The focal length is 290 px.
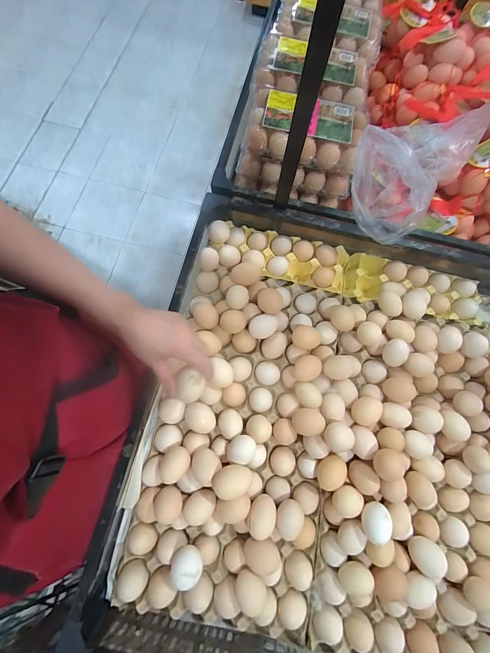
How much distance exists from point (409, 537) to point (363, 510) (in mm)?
89

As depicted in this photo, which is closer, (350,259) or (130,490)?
(130,490)

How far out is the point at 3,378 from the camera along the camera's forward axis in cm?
21.7

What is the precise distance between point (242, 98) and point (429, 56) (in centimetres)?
41.0

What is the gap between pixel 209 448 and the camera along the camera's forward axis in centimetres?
50.0

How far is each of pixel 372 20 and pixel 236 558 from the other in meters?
1.02

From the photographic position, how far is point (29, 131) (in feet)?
4.95

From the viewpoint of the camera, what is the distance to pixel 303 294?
573mm

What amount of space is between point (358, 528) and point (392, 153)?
1.896 feet

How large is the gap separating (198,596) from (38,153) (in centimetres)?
189.4

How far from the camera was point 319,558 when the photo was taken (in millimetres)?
488

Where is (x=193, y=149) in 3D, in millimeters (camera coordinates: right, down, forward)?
(-268, -931, 1474)

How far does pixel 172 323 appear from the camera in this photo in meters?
0.40

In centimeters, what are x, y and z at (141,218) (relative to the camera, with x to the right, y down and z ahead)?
(-50.9, -54.6, 144.0)

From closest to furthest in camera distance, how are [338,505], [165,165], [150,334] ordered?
[150,334], [338,505], [165,165]

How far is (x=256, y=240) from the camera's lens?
1.959 ft

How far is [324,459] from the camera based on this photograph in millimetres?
491

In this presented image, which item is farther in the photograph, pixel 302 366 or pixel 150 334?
pixel 302 366

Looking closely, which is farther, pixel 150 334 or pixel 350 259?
pixel 350 259

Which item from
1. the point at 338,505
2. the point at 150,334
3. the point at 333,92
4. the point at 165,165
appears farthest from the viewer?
the point at 165,165

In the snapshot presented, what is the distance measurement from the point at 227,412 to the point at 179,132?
1.57m

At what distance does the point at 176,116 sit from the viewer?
1505 millimetres

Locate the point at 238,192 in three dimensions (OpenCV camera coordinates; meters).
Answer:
(-0.012, -0.263, 0.550)
